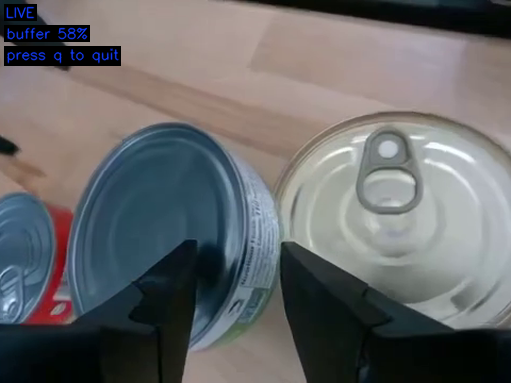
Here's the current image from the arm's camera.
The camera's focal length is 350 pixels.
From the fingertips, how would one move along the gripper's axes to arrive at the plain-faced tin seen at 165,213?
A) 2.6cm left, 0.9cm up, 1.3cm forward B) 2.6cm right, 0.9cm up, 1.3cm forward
A
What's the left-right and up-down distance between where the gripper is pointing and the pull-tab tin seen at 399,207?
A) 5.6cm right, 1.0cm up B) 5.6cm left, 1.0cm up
A
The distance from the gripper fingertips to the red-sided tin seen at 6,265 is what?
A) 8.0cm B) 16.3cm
B
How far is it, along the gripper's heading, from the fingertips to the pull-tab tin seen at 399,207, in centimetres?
1.4cm
